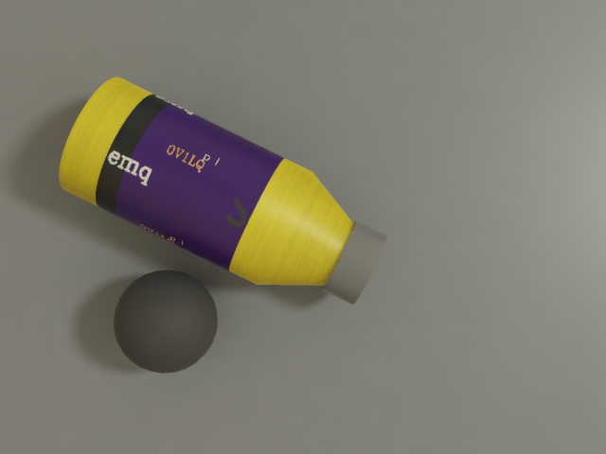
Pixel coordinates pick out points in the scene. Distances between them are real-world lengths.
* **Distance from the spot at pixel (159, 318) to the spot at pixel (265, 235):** 5.0 cm
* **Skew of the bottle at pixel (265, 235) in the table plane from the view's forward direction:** 63 degrees
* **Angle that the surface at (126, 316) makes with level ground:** 39 degrees
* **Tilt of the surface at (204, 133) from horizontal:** 48 degrees
